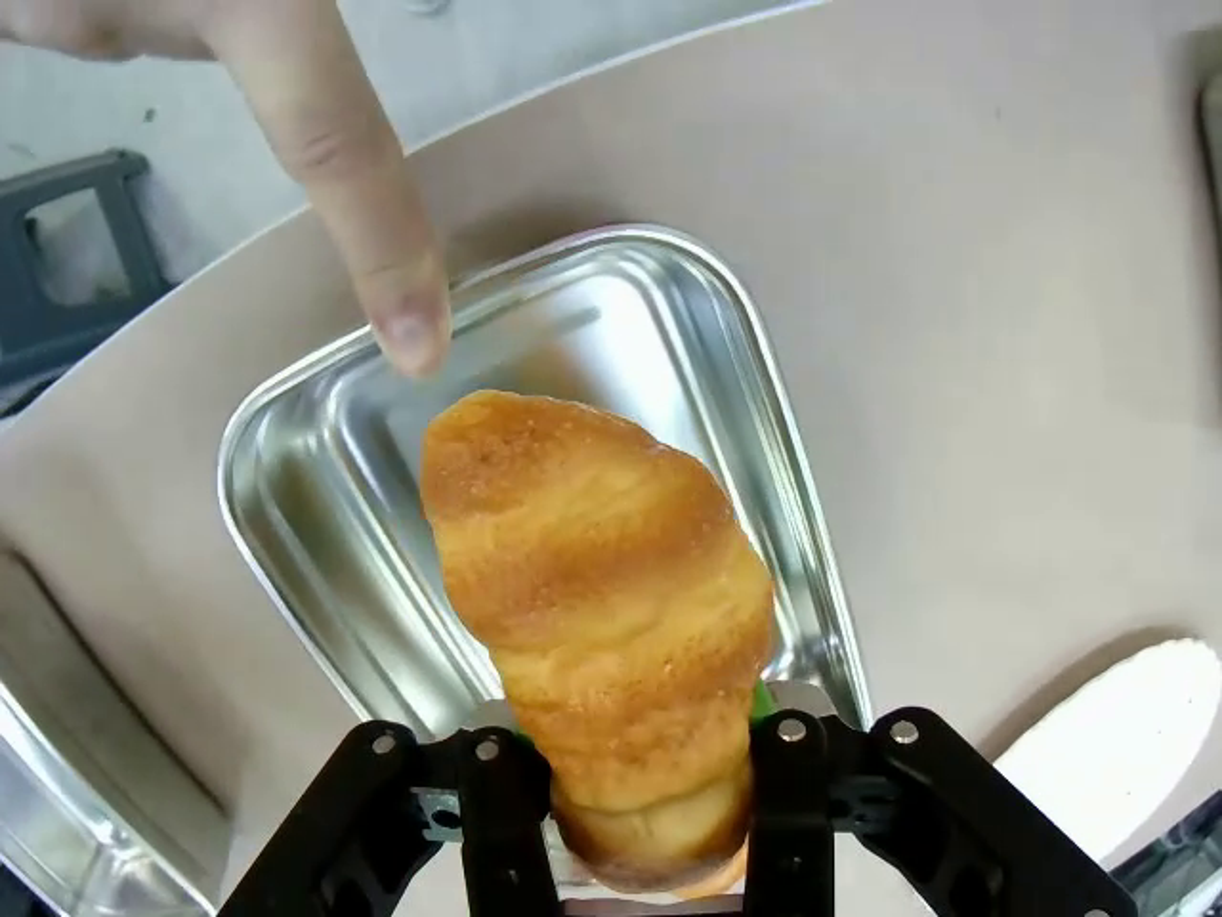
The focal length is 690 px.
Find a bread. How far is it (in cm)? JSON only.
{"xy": [596, 631], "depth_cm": 9.6}
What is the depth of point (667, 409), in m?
0.197
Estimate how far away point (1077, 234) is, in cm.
18.9
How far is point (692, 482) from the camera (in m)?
0.104
